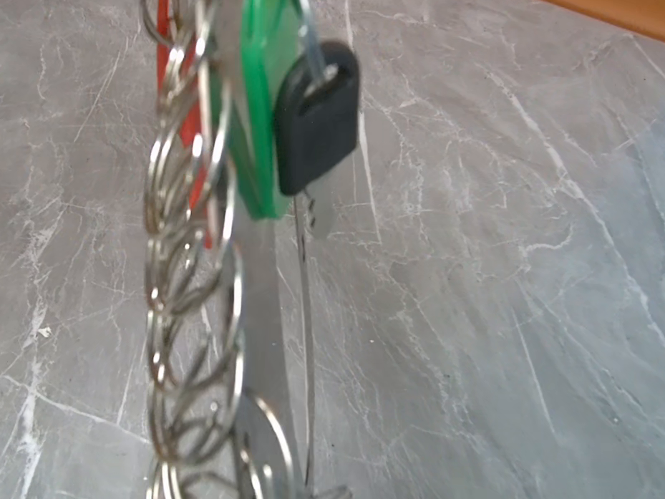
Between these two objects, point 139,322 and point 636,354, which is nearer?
point 139,322

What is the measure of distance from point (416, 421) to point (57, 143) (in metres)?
0.307

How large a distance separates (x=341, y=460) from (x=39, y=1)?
0.513m

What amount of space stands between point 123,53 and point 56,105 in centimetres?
8.3

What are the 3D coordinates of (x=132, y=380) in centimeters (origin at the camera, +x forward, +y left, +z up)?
(23.7, 10.6, -6.5)

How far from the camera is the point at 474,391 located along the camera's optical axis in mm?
261

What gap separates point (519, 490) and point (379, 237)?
144mm

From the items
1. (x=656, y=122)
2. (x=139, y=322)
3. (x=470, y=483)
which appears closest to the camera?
(x=470, y=483)

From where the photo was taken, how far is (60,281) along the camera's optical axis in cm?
26.7

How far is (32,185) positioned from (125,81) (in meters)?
0.128

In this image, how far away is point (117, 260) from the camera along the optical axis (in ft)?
0.921

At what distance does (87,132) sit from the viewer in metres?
0.349

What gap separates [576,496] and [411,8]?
0.404 meters

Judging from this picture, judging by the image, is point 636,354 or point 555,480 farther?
point 636,354

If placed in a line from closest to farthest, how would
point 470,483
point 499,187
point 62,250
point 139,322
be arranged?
point 470,483 → point 139,322 → point 62,250 → point 499,187

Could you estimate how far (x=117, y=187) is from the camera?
0.316 m

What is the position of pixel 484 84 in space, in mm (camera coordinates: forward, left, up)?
(422, -114, 123)

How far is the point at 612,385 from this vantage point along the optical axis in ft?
0.896

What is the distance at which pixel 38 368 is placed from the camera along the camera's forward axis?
0.767 feet

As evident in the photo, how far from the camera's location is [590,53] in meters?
0.458

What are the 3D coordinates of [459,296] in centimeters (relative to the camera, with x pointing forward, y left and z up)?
(29.5, -6.8, -2.5)

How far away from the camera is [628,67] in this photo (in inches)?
17.62

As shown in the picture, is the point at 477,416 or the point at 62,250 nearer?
the point at 477,416
